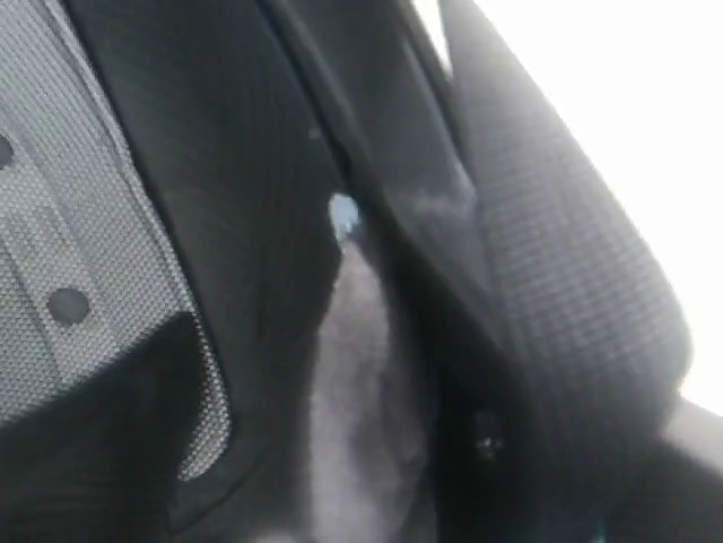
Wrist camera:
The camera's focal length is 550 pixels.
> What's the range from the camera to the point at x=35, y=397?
16.2 cm
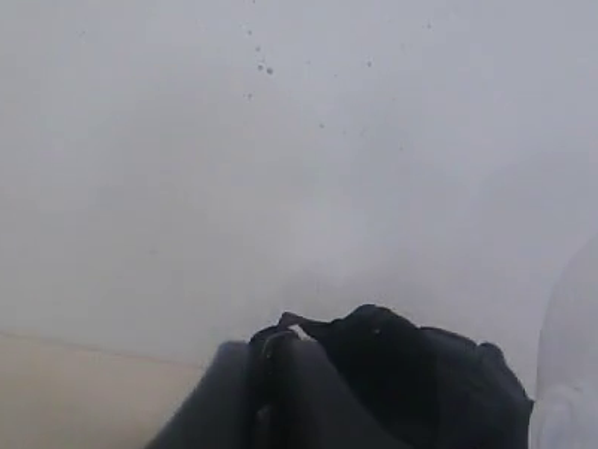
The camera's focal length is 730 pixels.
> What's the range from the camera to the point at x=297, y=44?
65.9 cm
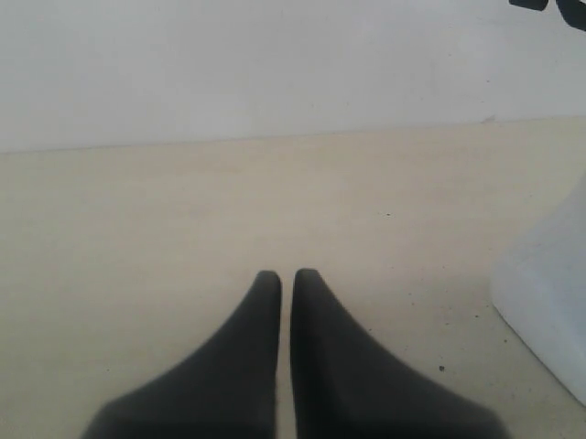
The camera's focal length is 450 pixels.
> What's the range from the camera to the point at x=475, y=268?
41.1 cm
